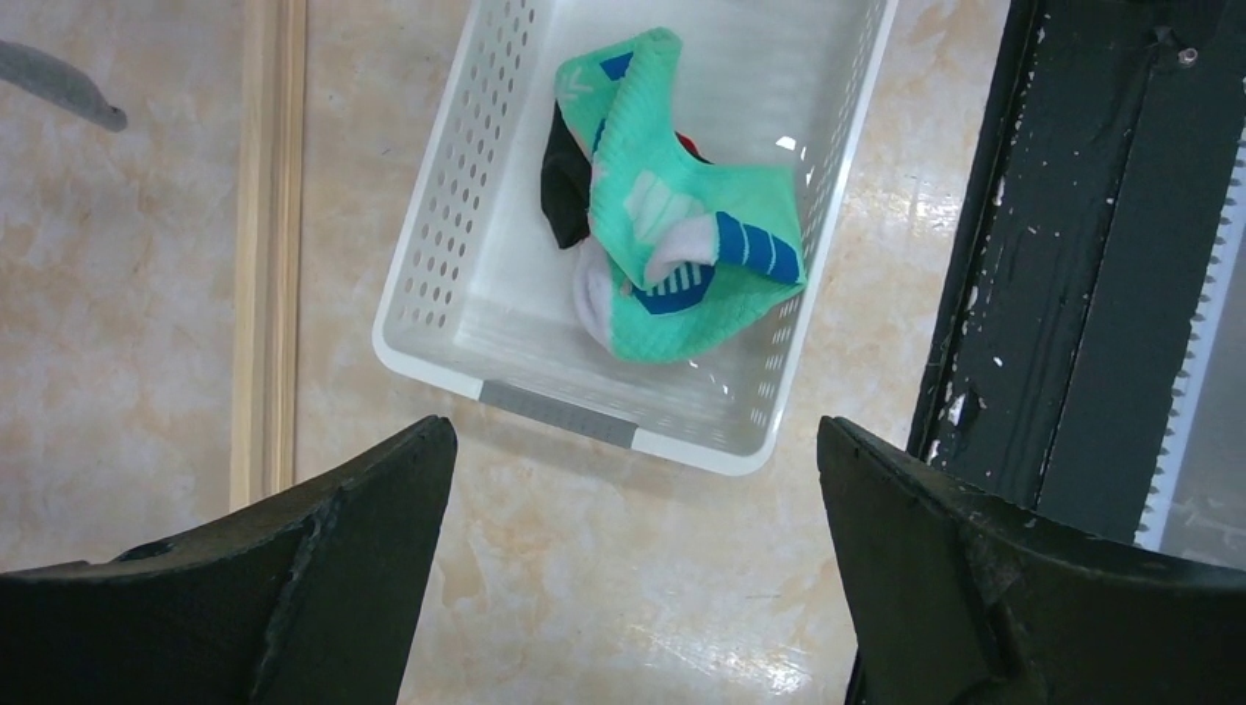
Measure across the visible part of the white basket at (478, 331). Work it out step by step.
Real size ≈ 20.5 cm
Opposite edges: (434, 130), (829, 243)
Apparent size = √((829 − 434)² + (243 − 130)²) = 411 px
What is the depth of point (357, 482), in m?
0.101
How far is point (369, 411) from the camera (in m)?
0.411
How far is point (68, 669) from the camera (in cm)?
5.3
